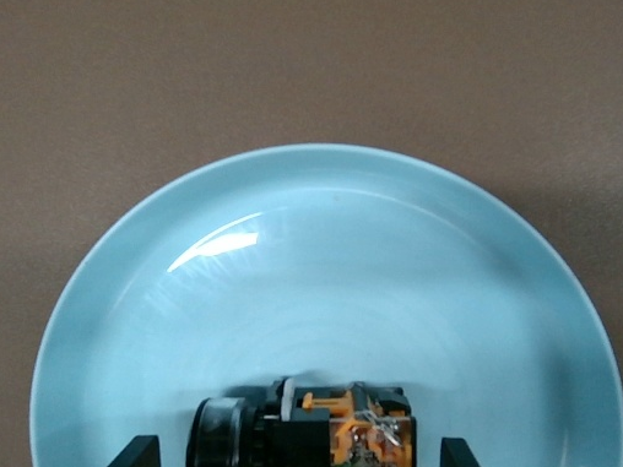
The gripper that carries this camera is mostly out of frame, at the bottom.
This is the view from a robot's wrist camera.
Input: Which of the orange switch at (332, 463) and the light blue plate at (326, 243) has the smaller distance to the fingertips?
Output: The orange switch.
